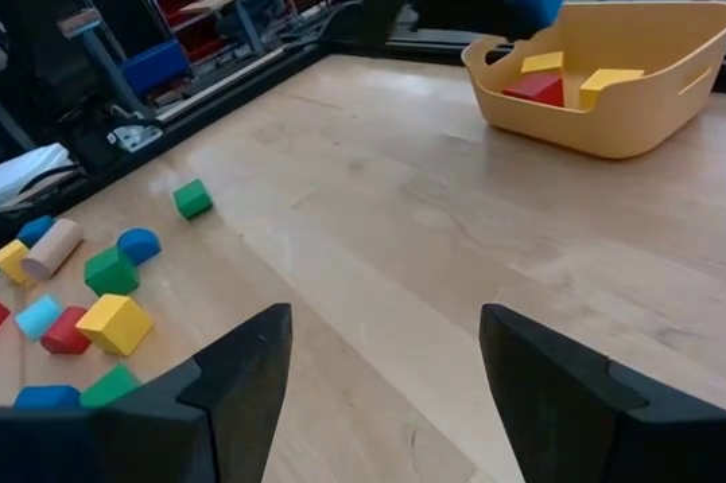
From the hand camera's perspective, the yellow bin at [663, 38] is offset from the gripper centerline by 8cm up.
Looking down the gripper's axis, the fingertips are behind the yellow bin at [663, 38] by 23cm.
Centering the claw on the red block at [62, 341] means moving it 21cm to the left and 12cm down.
Moving straight along its axis, the tool tip reaches the level of the red block at [62, 341] after 17cm.
Measured from the fingertips, the green cube at [109, 269] is 30cm away.
Laterally, the yellow bin at [663, 38] lies away from the gripper tips by 20cm to the right.
